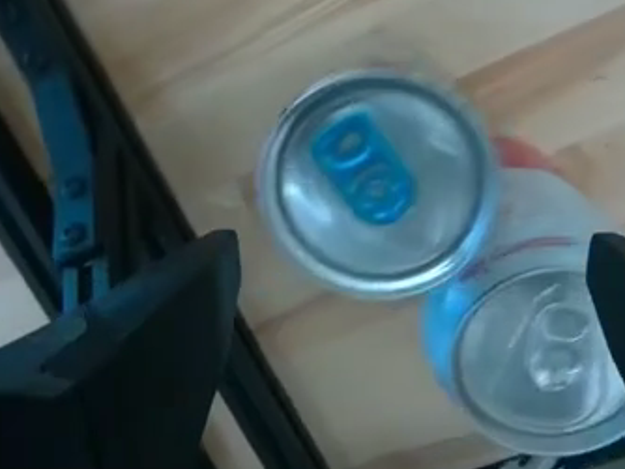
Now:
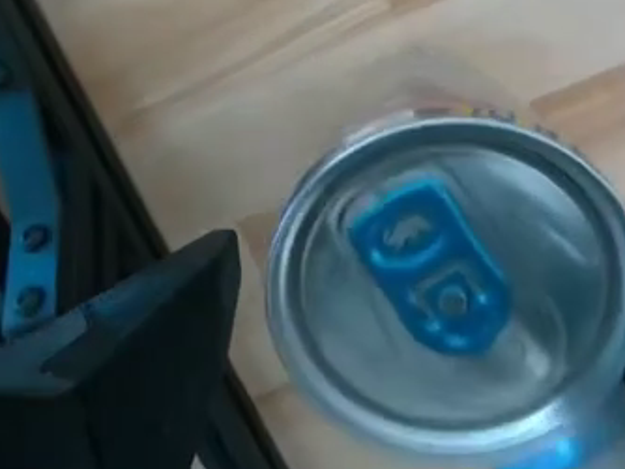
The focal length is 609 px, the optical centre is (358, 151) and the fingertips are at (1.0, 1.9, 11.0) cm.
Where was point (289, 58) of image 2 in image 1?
[274, 42]
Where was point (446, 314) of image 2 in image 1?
[373, 198]
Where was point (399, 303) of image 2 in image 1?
[344, 191]
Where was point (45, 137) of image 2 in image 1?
[79, 107]
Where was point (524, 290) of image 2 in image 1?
[417, 183]
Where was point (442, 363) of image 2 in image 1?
[370, 234]
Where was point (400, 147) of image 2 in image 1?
[341, 92]
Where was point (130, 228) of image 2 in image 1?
[147, 186]
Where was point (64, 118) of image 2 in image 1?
[92, 94]
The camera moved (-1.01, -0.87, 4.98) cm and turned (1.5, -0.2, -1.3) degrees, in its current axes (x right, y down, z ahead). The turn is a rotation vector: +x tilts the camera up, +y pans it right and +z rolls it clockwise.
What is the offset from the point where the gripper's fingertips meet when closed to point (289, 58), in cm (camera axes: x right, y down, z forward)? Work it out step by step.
Match in image 1: (274, 42)
Lens distortion: small
Corrected for the turn = (274, 42) rotated by (-1.5, 0.2, 1.3) degrees = (279, 57)
Parallax in x = 279 - 289 = -10 px
Pixels from centre = 279 - 358 = -79 px
Depth = (focal length * move right - pixels from centre * move ahead) / parallax = (609 * (-1.01) - (-79) * 4.98) / (-10) = (-615.09 - (-393.42)) / (-10) = -221.67 / (-10) = 22.2 cm
Right of the camera = (x - centre x) * depth / focal length = (289 - 358) * 22.2 / 609 = -2.5 cm
Down from the camera = (y - centre y) * depth / focal length = (58 - 151) * 22.2 / 609 = -3.4 cm
From the fingertips = (right, down, depth) - fingertips = (-2.5, -3.4, 22.2) - (1.0, 1.9, 11.0) = (-3.5, -5.3, 11.2) cm
Would closing now pinch that exact spot? no
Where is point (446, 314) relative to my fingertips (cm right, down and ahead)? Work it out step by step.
Match in image 1: (373, 198)
Lens distortion: small
Corrected for the turn = (373, 198) rotated by (-1.5, 0.2, 1.3) degrees = (374, 214)
Parallax in y = 214 - 314 = -100 px
Pixels from centre = 214 - 151 = 63 px
Depth = (focal length * move down - pixels from centre * move ahead) / parallax = (609 * (-0.87) - 63 * 4.98) / (-100) = (-529.83 - 313.74) / (-100) = -843.57 / (-100) = 8.4 cm
Right of the camera = (x - centre x) * depth / focal length = (446 - 358) * 8.4 / 609 = 1.2 cm
Down from the camera = (y - centre y) * depth / focal length = (314 - 151) * 8.4 / 609 = 2.2 cm
From the fingertips = (right, down, depth) - fingertips = (1.2, 2.2, 8.4) - (1.0, 1.9, 11.0) = (0.2, 0.3, -2.6) cm
Would closing now pinch that exact spot? yes
